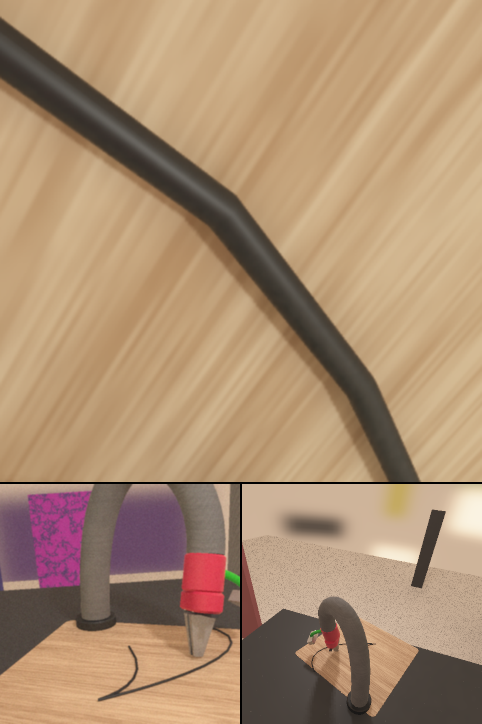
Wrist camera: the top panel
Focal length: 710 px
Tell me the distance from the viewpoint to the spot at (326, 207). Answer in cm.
I'd estimate 8.9 cm.
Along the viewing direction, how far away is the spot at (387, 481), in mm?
It's 119 mm away.
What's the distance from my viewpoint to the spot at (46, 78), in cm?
Roughly 6.6 cm from the viewpoint.
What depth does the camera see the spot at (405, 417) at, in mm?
Close to 112 mm.
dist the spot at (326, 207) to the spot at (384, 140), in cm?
About 1.0 cm.
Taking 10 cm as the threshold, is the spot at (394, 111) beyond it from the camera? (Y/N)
N
